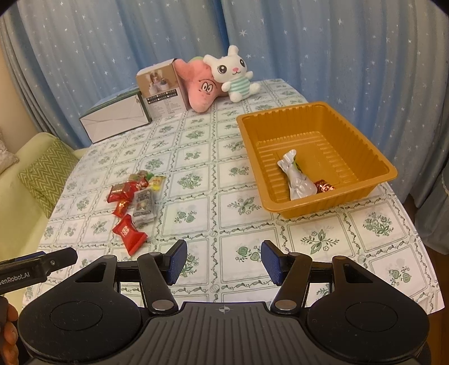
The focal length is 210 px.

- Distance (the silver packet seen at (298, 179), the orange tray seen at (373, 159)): 5.4 inches
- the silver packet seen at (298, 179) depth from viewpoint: 12.7 inches
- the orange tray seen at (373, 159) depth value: 10.9 inches
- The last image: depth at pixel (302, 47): 26.5 inches
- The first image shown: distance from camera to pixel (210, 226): 13.1 inches
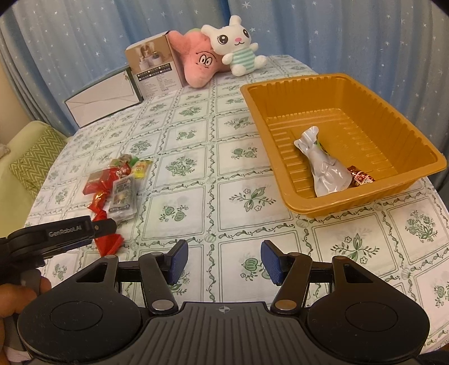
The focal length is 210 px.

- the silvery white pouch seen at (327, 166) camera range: 8.8 inches
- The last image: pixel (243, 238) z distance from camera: 8.8 inches
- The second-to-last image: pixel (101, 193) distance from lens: 18.5 inches
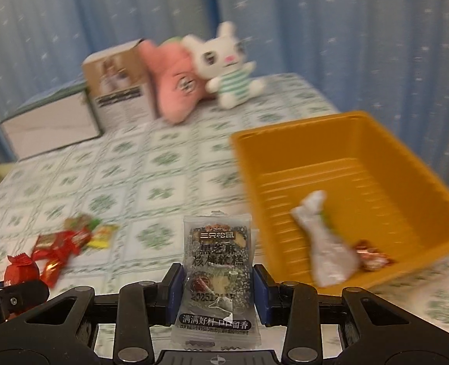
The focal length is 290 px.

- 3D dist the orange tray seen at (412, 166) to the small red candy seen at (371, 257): 5.0 inches
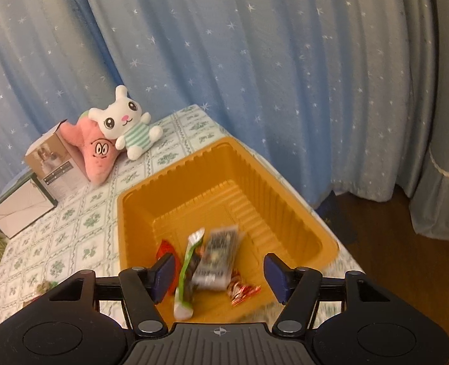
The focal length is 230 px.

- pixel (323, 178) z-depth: 44.4 inches
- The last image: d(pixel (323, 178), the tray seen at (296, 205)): 38.7 inches
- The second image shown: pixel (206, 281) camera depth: 7.9 inches
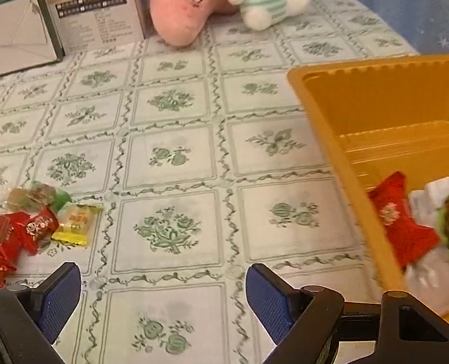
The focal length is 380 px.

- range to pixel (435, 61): 13.1 inches
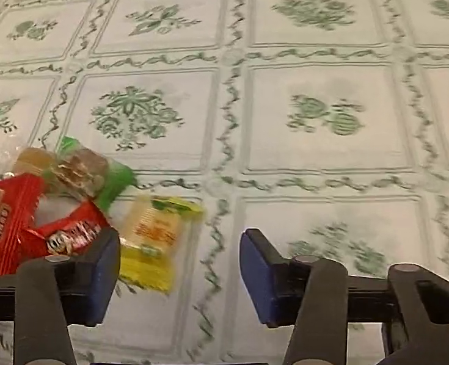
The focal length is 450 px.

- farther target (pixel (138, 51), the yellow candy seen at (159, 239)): pixel (138, 51)
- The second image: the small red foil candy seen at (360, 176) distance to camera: 8.4 inches
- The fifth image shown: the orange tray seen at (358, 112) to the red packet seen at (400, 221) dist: 5.4 inches
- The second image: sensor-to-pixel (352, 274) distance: 2.8 inches
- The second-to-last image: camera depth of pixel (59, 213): 12.5 inches
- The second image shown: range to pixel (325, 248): 7.6 inches
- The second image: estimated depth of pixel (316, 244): 7.8 inches
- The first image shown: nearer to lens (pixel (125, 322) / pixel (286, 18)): pixel (125, 322)
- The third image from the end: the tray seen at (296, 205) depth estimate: 9.4 inches
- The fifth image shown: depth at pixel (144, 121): 15.7 inches
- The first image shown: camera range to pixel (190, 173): 17.2 inches
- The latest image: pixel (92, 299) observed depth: 3.7 inches
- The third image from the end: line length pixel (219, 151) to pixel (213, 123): 9.0 inches
